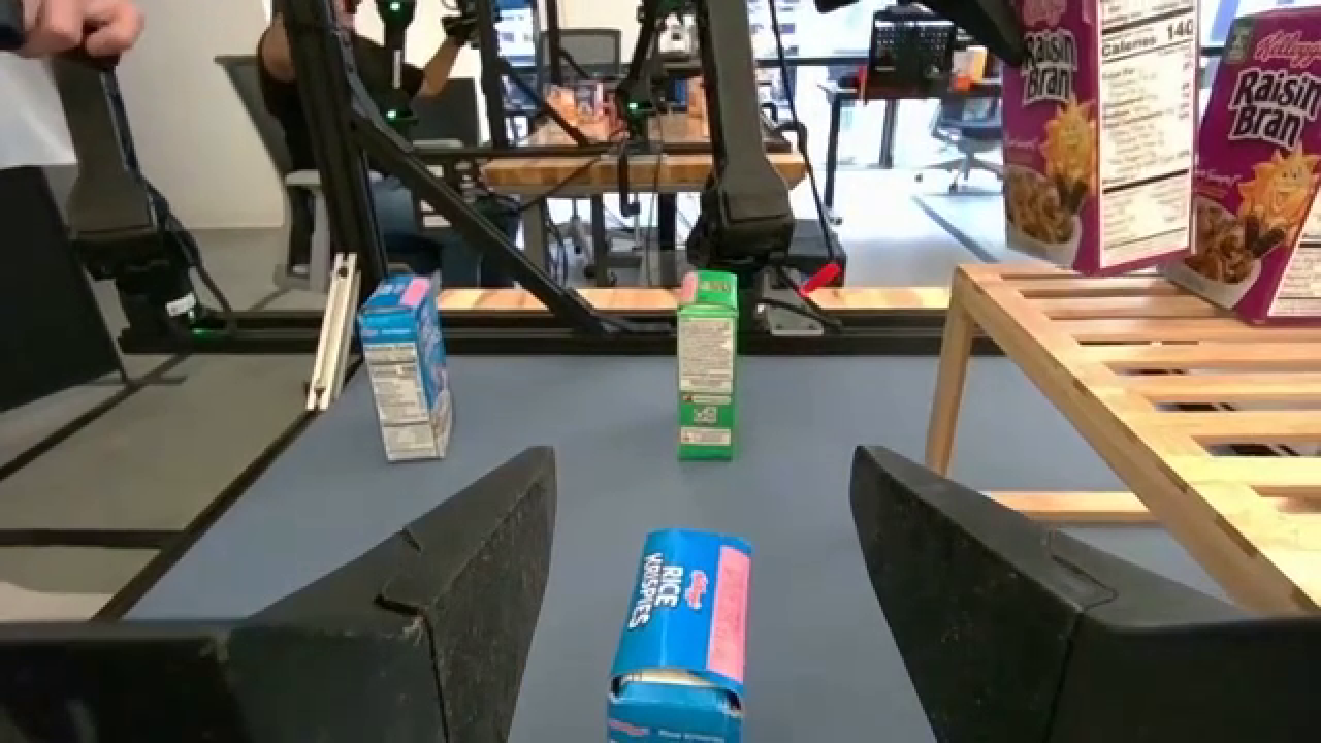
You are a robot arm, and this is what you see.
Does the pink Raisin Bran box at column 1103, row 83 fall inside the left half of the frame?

no

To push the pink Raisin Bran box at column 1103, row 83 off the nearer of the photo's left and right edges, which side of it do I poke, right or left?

left

